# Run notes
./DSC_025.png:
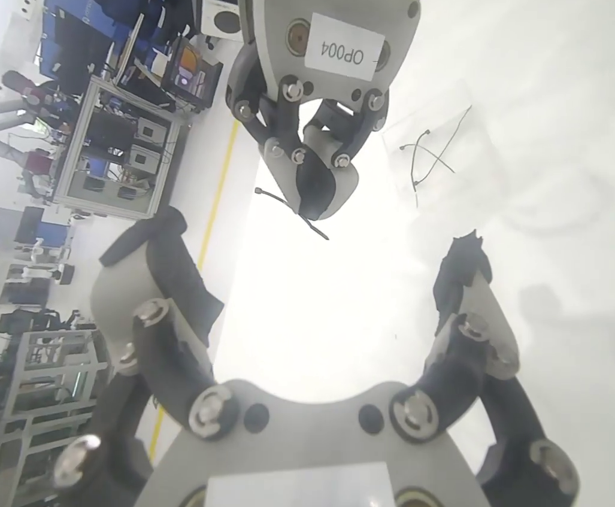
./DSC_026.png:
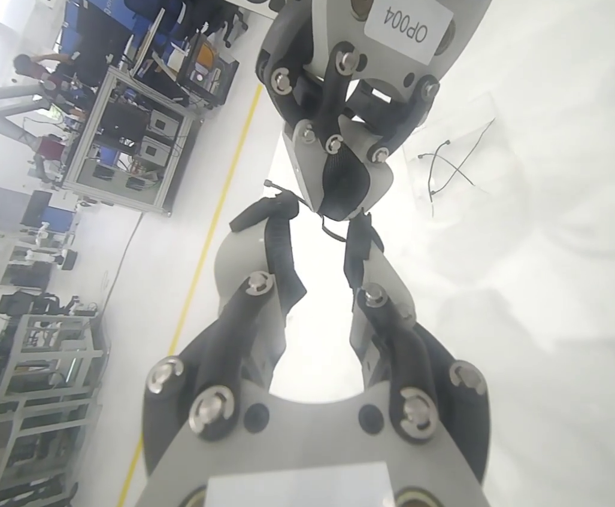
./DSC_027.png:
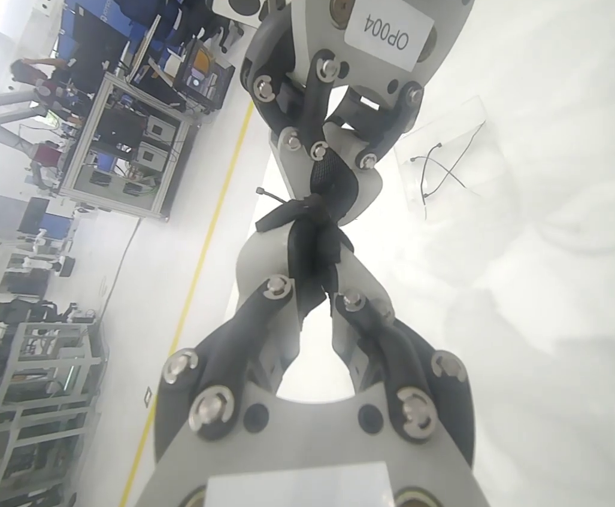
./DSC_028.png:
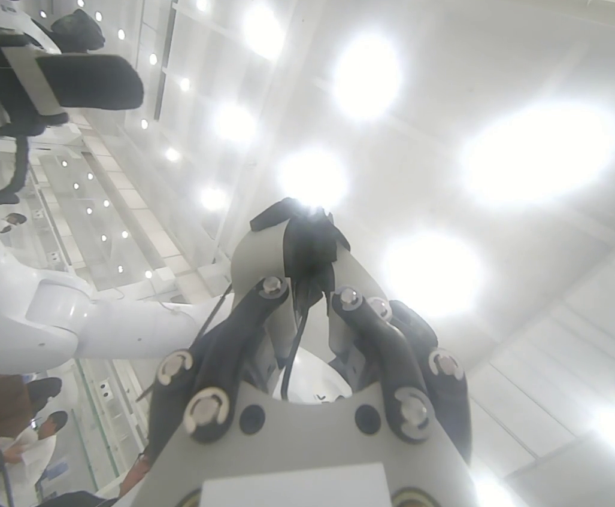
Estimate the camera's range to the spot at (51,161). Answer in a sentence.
Along the camera's viewing axis, the spot at (51,161) is 6.25 meters out.
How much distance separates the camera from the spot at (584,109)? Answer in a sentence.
From the lens, the spot at (584,109) is about 2.88 meters away.
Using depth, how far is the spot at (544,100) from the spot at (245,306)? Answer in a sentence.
The Euclidean distance from the spot at (544,100) to the spot at (245,306) measures 4.47 meters.
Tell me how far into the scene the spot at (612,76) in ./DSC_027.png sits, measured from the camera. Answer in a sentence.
The spot at (612,76) in ./DSC_027.png appears at a camera distance of 0.20 meters.
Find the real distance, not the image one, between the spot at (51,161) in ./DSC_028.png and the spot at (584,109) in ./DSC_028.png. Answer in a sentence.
The straight-line distance between the spot at (51,161) in ./DSC_028.png and the spot at (584,109) in ./DSC_028.png is 9.83 meters.
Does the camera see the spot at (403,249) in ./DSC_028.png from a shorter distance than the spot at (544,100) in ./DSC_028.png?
Nope
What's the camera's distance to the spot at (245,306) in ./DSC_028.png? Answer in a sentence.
The range from the camera to the spot at (245,306) in ./DSC_028.png is 0.09 meters.
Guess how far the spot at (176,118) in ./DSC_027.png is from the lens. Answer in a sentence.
The camera is separated from the spot at (176,118) in ./DSC_027.png by 2.82 meters.
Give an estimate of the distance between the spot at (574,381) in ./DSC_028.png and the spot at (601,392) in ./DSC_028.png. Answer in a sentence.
The direct distance between the spot at (574,381) in ./DSC_028.png and the spot at (601,392) in ./DSC_028.png works out to 0.28 meters.
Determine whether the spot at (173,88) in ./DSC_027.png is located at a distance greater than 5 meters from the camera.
Nope
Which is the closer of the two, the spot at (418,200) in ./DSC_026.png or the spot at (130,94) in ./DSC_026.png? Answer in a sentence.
Comparing the spot at (418,200) in ./DSC_026.png and the spot at (130,94) in ./DSC_026.png, the smaller distance from the camera belongs to the spot at (418,200) in ./DSC_026.png.
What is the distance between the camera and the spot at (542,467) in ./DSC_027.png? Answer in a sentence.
The spot at (542,467) in ./DSC_027.png sits 0.20 meters from the camera.
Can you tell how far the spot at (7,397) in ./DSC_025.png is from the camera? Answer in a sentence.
The distance between the camera and the spot at (7,397) in ./DSC_025.png comes out to 2.96 meters.
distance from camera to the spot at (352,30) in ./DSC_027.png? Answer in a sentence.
The camera is separated from the spot at (352,30) in ./DSC_027.png by 0.08 meters.
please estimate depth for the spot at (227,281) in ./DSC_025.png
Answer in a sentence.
The scene depth at the spot at (227,281) in ./DSC_025.png is 1.91 meters.
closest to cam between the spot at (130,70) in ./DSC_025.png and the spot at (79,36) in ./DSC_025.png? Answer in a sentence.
Looking at the spot at (130,70) in ./DSC_025.png and the spot at (79,36) in ./DSC_025.png, the camera sits closer to the spot at (79,36) in ./DSC_025.png.
